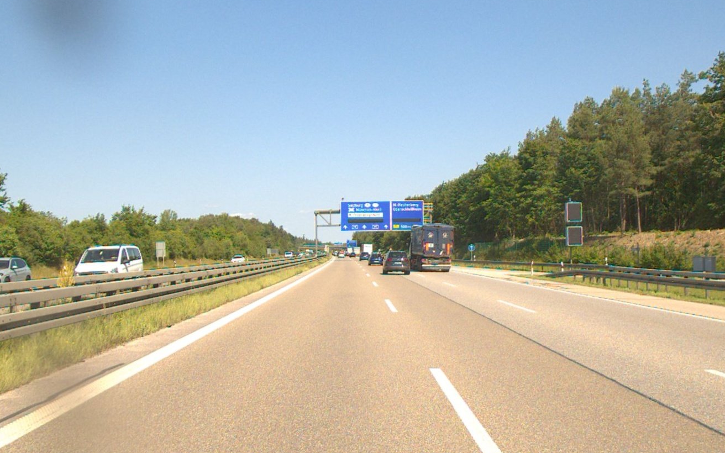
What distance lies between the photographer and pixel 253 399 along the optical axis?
9.29m

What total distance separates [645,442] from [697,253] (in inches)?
2859

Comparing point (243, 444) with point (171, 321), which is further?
point (171, 321)

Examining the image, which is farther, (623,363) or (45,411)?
(623,363)

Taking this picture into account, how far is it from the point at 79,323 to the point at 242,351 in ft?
11.0

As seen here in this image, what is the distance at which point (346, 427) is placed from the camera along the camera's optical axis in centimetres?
771

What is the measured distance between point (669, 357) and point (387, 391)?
528cm

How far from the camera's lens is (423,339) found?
15.6 metres

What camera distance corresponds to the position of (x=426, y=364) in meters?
12.2

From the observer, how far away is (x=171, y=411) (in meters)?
8.57

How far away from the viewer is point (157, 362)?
12.2 metres

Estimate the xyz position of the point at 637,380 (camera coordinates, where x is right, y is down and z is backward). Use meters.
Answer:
(3.34, 1.79, -10.69)

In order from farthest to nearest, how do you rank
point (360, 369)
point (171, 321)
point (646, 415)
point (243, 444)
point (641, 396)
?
point (171, 321), point (360, 369), point (641, 396), point (646, 415), point (243, 444)

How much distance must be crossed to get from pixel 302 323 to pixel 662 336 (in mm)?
7311

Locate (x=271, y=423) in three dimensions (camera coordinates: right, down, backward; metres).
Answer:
(-0.80, 1.67, -7.91)

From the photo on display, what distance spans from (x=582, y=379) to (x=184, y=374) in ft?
15.8

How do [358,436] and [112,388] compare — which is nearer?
[358,436]

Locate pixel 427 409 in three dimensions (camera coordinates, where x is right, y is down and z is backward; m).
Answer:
(0.64, 1.72, -8.74)

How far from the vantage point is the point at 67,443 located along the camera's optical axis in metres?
7.11

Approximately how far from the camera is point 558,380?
10.7 m

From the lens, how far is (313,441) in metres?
7.21

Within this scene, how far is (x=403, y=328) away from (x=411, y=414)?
9614 millimetres

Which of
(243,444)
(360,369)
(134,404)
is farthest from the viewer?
(360,369)
